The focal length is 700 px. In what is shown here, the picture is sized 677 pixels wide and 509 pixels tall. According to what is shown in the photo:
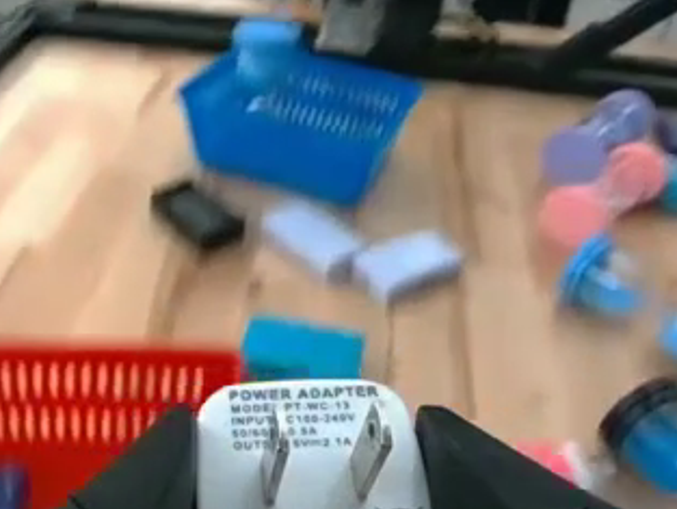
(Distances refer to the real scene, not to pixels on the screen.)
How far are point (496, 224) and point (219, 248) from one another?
19.4cm

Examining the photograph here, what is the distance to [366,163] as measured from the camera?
0.484 m

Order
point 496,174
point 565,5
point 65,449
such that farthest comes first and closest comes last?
point 565,5
point 496,174
point 65,449

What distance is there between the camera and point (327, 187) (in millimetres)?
500

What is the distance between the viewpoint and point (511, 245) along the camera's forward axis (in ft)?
1.603

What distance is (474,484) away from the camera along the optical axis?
81 mm

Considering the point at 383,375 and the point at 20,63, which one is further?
the point at 20,63

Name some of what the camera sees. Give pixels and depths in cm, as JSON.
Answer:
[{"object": "white power adapter", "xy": [306, 486], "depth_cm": 9.3}]

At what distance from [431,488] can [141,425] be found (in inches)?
9.50

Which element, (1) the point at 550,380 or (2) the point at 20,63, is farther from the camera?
(2) the point at 20,63

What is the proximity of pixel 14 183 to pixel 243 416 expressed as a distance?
0.443 meters

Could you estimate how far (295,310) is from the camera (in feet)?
1.341

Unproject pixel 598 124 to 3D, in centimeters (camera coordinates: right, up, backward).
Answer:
(19.4, 9.7, -56.9)

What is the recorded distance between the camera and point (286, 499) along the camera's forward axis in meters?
0.092

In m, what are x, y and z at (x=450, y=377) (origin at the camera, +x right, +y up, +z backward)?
(0.059, -0.066, -0.381)

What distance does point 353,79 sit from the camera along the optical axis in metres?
0.546

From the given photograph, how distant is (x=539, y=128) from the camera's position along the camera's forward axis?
631 millimetres

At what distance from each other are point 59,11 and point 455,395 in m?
0.564
